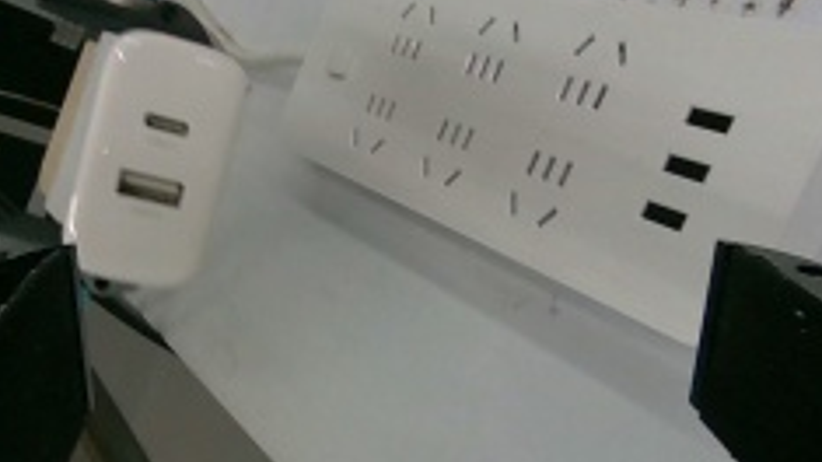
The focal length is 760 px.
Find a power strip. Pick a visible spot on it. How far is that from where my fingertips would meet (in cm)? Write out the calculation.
Where the fingertips would meet: at (370, 281), depth ≈ 11.2 cm
Power strip: at (613, 134), depth ≈ 22.2 cm
Forward = object depth − fingertip depth = 22.2 − 11.2 = 11.0 cm
Right of the fingertips ≈ 8.0 cm
Down from the fingertips ≈ -3.6 cm
Total distance = √(forward² + right² + down²) = √(11.0² + 8.0² + (-3.6)²) = 14.1 cm
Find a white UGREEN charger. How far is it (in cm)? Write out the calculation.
Pixel: (134, 187)
Opposite edges: (109, 277), (173, 40)
Size in the image = √((173 − 109)² + (277 − 40)²) = 245 px
Real size ≈ 4.6 cm
Distance = focal length × real size / size in the image = 760 × 4.6 / 245 = 14.3 cm
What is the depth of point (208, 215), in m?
0.14
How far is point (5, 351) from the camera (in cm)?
7.8
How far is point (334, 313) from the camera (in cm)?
33.5
